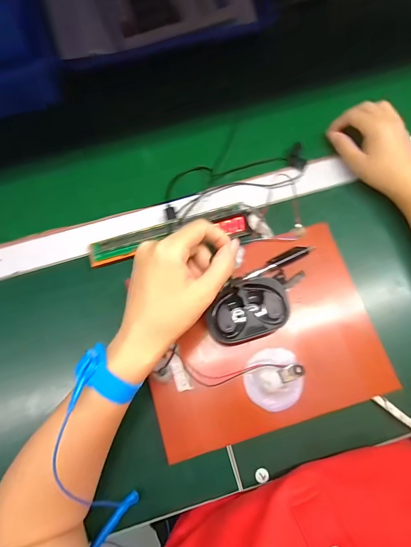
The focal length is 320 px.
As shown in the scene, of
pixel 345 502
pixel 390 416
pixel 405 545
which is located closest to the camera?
pixel 405 545

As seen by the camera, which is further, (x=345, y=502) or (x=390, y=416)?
(x=390, y=416)

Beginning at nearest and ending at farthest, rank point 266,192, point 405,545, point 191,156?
1. point 405,545
2. point 266,192
3. point 191,156

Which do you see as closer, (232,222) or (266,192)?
(232,222)

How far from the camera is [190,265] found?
299mm

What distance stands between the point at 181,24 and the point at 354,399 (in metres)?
0.547

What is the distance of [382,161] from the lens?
14.98 inches

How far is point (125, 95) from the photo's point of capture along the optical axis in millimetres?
495

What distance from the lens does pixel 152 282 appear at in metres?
0.247

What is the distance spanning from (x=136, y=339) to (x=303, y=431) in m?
0.214

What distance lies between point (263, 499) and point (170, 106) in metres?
0.537

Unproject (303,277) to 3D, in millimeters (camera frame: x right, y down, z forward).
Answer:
(111, 5, 361)

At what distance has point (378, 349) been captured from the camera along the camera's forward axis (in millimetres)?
341

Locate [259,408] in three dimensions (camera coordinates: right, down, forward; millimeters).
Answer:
(57, 141, 333)

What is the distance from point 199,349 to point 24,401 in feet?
0.670

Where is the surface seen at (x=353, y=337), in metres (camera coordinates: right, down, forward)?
(0.162, 0.070, 0.347)

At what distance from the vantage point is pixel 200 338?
0.352 metres

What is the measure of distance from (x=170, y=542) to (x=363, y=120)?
49.2 centimetres

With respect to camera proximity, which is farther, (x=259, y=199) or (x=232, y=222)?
(x=259, y=199)

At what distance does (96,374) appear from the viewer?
249 mm

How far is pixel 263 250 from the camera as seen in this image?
379 millimetres

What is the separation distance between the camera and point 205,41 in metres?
0.473

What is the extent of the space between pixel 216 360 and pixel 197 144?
0.369 m
